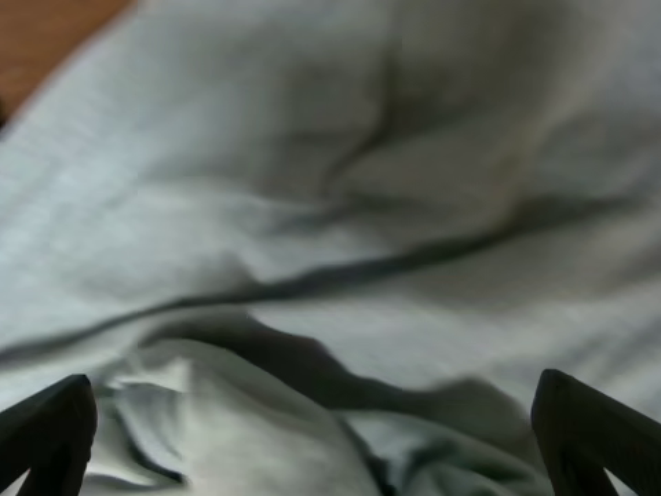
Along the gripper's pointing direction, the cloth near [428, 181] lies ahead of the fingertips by 96 millimeters.
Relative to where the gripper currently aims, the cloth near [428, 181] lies 45 millimeters to the right and 22 millimeters up.
